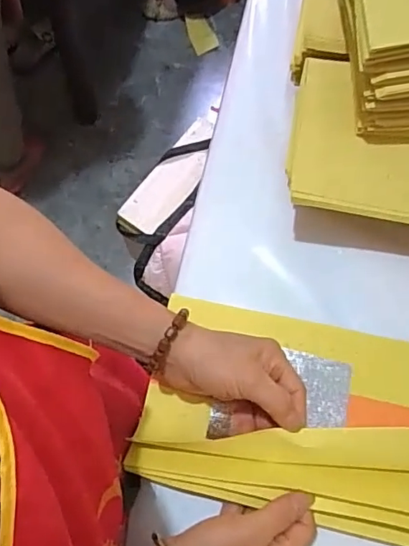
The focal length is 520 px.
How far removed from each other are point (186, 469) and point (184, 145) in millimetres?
515

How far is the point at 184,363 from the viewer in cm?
37.2

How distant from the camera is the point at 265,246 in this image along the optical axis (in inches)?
18.91

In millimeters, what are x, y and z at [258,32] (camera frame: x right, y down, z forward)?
(60, -277, 615)

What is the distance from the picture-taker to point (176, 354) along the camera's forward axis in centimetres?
37.1

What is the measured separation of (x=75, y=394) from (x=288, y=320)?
0.230 metres

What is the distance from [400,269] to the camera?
48.0 cm

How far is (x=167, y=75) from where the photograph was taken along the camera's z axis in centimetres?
174.5

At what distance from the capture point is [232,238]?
0.479 metres

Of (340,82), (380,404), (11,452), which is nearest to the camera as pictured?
(11,452)

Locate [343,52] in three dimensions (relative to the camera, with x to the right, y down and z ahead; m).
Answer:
(0.124, -0.198, 0.488)

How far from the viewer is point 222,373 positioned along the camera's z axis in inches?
14.49

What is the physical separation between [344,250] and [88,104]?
4.553 feet

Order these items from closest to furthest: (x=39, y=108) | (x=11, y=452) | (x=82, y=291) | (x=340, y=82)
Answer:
(x=11, y=452) < (x=82, y=291) < (x=340, y=82) < (x=39, y=108)

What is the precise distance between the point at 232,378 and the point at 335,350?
0.121 m

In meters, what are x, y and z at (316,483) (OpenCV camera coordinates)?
(0.077, 0.148, 0.367)

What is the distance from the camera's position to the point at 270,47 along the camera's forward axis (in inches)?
22.66

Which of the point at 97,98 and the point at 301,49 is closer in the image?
the point at 301,49

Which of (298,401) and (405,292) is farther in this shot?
(405,292)

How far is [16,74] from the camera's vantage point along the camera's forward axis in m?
1.663

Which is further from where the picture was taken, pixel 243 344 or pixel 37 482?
pixel 243 344

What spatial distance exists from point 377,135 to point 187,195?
0.341 m

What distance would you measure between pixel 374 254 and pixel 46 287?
295 millimetres
